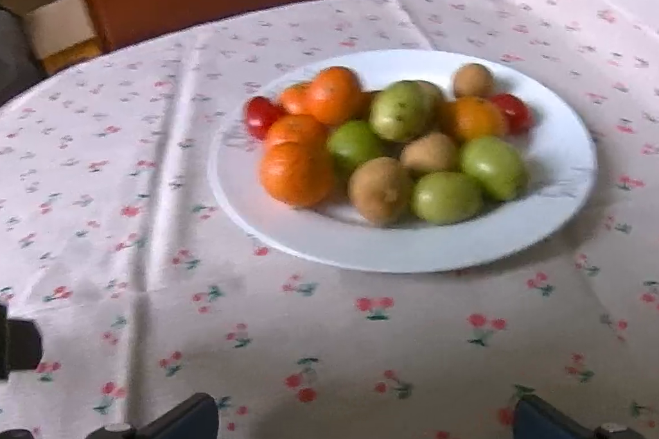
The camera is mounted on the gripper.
- How far are the dull olive-brown oval fruit near (379,187) and the white plate near (330,233) from each other?
A. 45 millimetres B. 28 millimetres
- B
- Planning a pinch grasp on the dull olive-brown oval fruit near (379,187): how wide is it?
A. 14 millimetres B. 46 millimetres C. 82 millimetres D. 26 millimetres
- D
